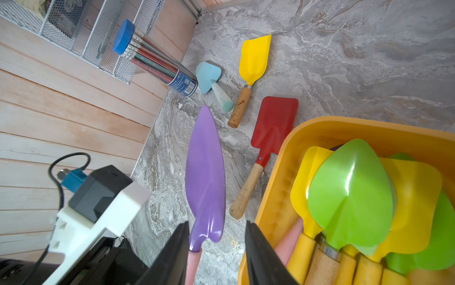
- the yellow shovel at 255,49 left/right from fingers: right by 2.9in
- fingertip approach distance the green blade at 349,193: 2.5in
- in-hand camera vertical offset from the tool axis to the yellow shovel at 255,49: up by 3.9in
- the green blade at 349,193 left-right offset from the gripper axis: right by 5.4in
- gripper advance to level with the yellow shovel at 255,49: 12.6in
